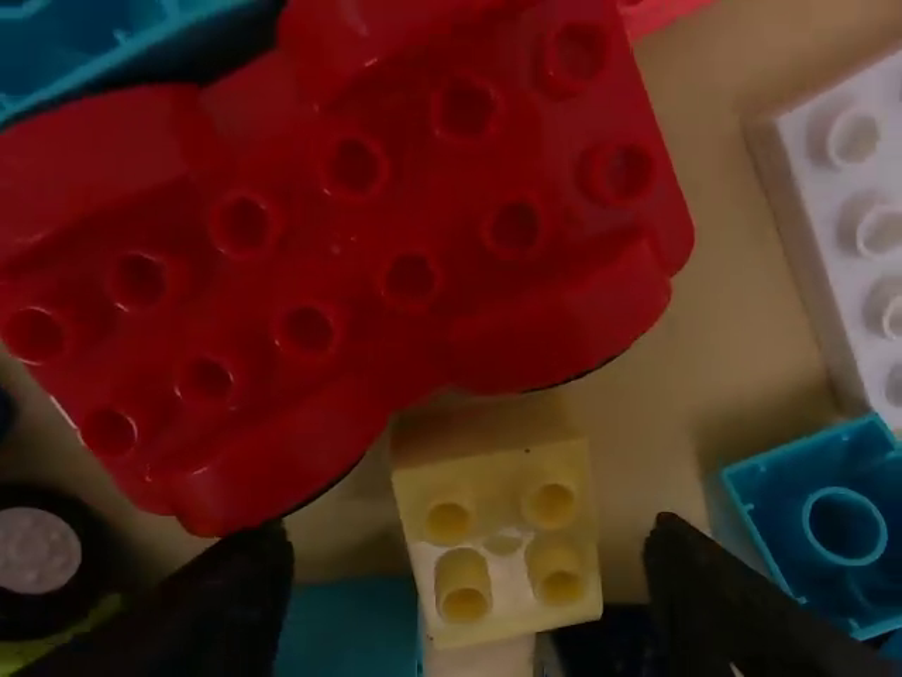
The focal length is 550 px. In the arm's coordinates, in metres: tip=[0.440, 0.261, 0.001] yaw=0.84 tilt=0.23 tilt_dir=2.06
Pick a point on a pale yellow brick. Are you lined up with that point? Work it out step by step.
Pale yellow brick: pixel (502, 531)
Going straight down, the gripper lands at: (465, 543)
Offset right in the picture ≈ 0.006 m
Offset up in the picture ≈ 0.004 m
Picture right, in the arm's axes = (cos(yaw), sin(yaw)) = (cos(0.84), sin(0.84)) = (0.667, 0.745)
Picture up, in the arm's axes = (-sin(yaw), cos(yaw)) = (-0.745, 0.667)
Move = offset right · picture right + offset up · picture up = 0.006 · (0.667, 0.745) + 0.004 · (-0.745, 0.667) = (0.001, 0.007) m
Goal = tip + move = (0.440, 0.261) + (0.001, 0.007) = (0.441, 0.268) m
Distance to move = √(0.001² + 0.007²) = 0.007 m
Lined up (within 0.02 m)? 0.007 < 0.02, so yes
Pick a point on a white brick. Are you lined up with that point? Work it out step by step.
White brick: pixel (846, 213)
Going straight down, the gripper lands at: (465, 543)
Offset right in the picture ≈ 0.067 m
Offset up in the picture ≈ 0.056 m
Picture right, in the arm's axes = (cos(yaw), sin(yaw)) = (cos(0.84), sin(0.84)) = (0.667, 0.745)
Picture up, in the arm's axes = (-sin(yaw), cos(yaw)) = (-0.745, 0.667)
Move = offset right · picture right + offset up · picture up = 0.067 · (0.667, 0.745) + 0.056 · (-0.745, 0.667) = (0.003, 0.087) m
Goal = tip + move = (0.440, 0.261) + (0.003, 0.087) = (0.443, 0.348) m
Distance to move = √(0.003² + 0.087²) = 0.087 m
Lined up (within 0.02 m)? 0.087 ≥ 0.02, so no
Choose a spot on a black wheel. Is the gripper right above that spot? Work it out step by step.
Black wheel: pixel (44, 554)
Going straight down, the gripper lands at: (465, 543)
Offset right in the picture ≈ -0.073 m
Offset up in the picture ≈ -0.001 m
Picture right, in the arm's axes = (cos(yaw), sin(yaw)) = (cos(0.84), sin(0.84)) = (0.667, 0.745)
Picture up, in the arm's axes = (-sin(yaw), cos(yaw)) = (-0.745, 0.667)
Move = offset right · picture right + offset up · picture up = -0.073 · (0.667, 0.745) + (-0.001) · (-0.745, 0.667) = (-0.048, -0.055) m
Goal = tip + move = (0.440, 0.261) + (-0.048, -0.055) = (0.392, 0.206) m
Distance to move = √((-0.048)² + (-0.055)²) = 0.073 m
Lined up (within 0.02 m)? 0.073 ≥ 0.02, so no
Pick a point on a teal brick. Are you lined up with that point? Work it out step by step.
Teal brick: pixel (830, 521)
Going straight down, the gripper lands at: (465, 543)
Offset right in the picture ≈ 0.070 m
Offset up in the picture ≈ -0.002 m
Picture right, in the arm's axes = (cos(yaw), sin(yaw)) = (cos(0.84), sin(0.84)) = (0.667, 0.745)
Picture up, in the arm's axes = (-sin(yaw), cos(yaw)) = (-0.745, 0.667)
Move = offset right · picture right + offset up · picture up = 0.070 · (0.667, 0.745) + (-0.002) · (-0.745, 0.667) = (0.048, 0.051) m
Goal = tip + move = (0.440, 0.261) + (0.048, 0.051) = (0.488, 0.312) m
Distance to move = √(0.048² + 0.051²) = 0.070 m
Lined up (within 0.02 m)? 0.070 ≥ 0.02, so no
